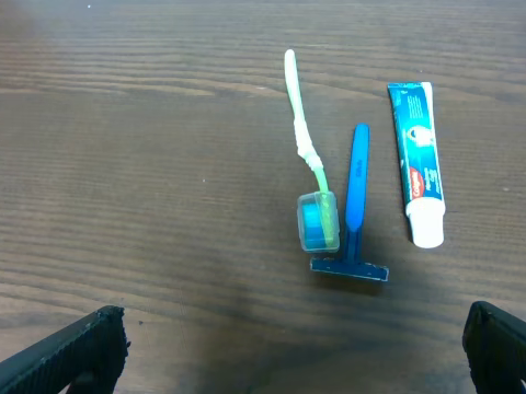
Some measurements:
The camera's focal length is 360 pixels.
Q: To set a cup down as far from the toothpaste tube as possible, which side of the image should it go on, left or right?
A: left
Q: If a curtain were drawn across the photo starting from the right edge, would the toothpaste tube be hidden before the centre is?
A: yes
